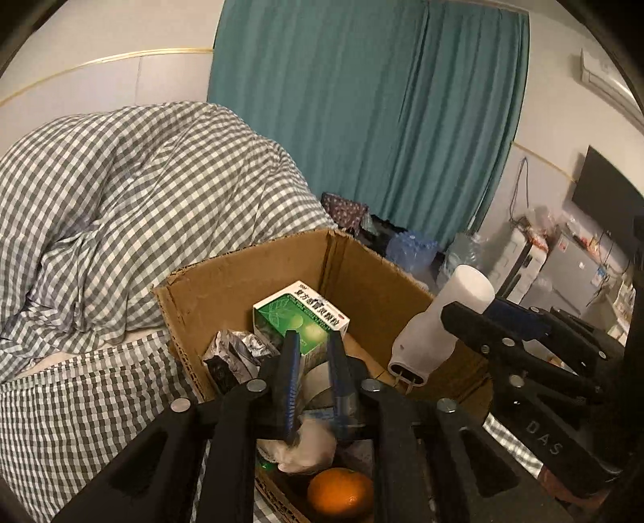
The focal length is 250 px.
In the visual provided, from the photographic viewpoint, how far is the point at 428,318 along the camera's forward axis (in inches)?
5.80

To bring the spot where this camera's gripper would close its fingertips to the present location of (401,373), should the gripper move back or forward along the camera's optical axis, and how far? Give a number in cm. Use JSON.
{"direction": "forward", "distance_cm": 4.2}

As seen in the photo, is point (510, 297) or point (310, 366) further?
point (510, 297)

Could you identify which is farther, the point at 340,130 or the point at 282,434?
the point at 340,130

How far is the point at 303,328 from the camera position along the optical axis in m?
0.269

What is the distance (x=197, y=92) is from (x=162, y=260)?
0.990 m

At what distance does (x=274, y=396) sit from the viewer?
7.7cm

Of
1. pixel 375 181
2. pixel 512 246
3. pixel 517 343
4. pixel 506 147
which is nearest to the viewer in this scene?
pixel 517 343

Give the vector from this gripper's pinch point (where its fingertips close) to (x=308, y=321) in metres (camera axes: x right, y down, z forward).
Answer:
(-0.004, 0.017, 0.146)

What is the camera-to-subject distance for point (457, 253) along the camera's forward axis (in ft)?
4.788

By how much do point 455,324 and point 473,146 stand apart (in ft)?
6.424

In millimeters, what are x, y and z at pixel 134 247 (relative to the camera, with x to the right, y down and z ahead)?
(-216, -34, 244)

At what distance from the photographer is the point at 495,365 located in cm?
8.2

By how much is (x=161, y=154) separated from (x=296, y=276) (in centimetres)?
28.0

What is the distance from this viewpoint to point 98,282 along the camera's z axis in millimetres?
226

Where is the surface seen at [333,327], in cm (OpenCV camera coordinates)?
(2.4, 5.9, 27.4)

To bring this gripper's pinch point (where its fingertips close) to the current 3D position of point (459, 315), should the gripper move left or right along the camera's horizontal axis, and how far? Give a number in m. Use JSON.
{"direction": "right", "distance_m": 0.082}

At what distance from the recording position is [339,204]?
181.6cm

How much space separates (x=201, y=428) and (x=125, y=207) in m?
0.315

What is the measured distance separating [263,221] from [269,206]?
0.026 meters

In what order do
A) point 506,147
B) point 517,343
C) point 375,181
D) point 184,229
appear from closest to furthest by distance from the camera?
point 517,343, point 184,229, point 506,147, point 375,181

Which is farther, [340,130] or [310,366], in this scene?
[340,130]

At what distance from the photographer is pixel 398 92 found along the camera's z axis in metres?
1.491

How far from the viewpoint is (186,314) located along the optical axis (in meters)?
0.239

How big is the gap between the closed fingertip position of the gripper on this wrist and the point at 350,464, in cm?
15.8

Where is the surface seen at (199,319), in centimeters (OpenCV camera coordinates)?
(-12.7, 4.9, 25.5)

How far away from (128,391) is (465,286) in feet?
1.253
